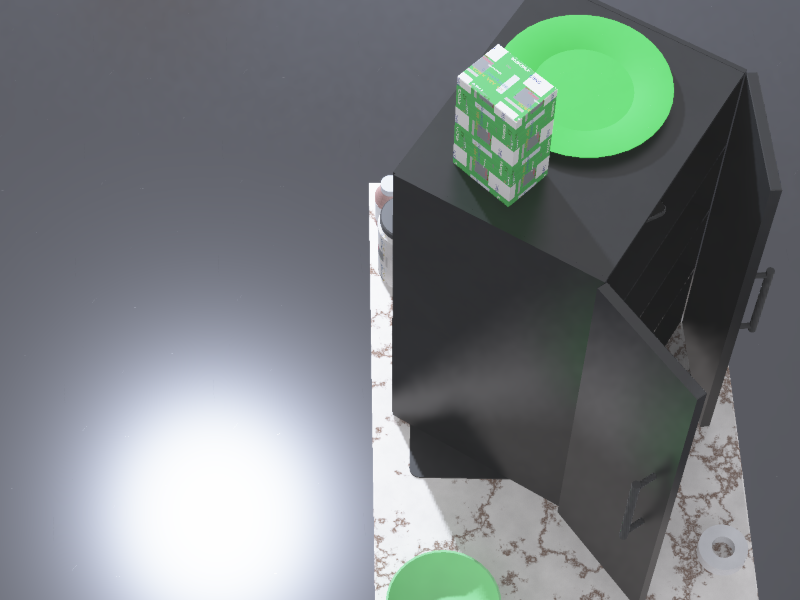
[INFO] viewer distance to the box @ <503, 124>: 6.8 feet
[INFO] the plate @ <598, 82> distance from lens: 7.5 feet
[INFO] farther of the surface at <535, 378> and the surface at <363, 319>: the surface at <363, 319>
